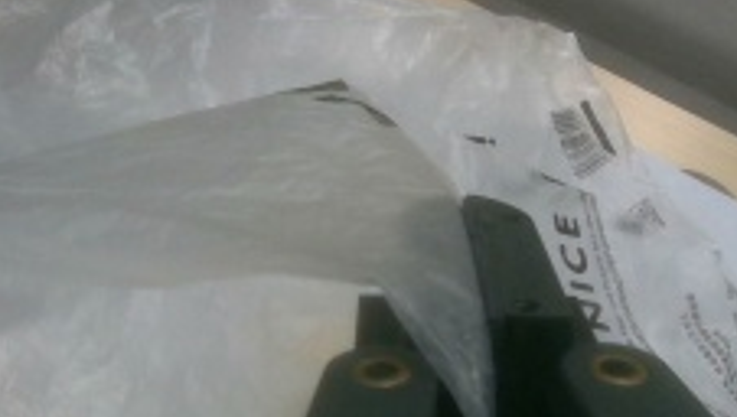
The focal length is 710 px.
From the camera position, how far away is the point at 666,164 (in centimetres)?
39.3

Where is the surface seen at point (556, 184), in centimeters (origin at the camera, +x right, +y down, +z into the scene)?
(8.3, -1.1, 31.1)

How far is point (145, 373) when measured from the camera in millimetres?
249

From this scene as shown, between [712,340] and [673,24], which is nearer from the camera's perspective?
[712,340]

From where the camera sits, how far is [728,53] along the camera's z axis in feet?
6.309

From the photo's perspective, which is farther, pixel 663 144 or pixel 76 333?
pixel 663 144

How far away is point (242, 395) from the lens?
9.77 inches

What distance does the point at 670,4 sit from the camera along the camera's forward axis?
206.6cm

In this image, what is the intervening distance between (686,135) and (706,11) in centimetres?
188.6

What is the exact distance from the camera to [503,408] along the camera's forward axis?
0.256 ft

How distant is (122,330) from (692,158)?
1.168 feet

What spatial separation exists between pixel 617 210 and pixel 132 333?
20.8cm

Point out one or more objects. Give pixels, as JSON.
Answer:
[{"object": "bag", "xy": [115, 193]}]

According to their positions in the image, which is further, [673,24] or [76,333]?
[673,24]

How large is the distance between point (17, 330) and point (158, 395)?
0.055m

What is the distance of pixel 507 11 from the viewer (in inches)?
73.65

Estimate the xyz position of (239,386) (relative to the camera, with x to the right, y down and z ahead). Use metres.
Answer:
(-0.045, 0.062, 0.250)

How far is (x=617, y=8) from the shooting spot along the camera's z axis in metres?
1.990
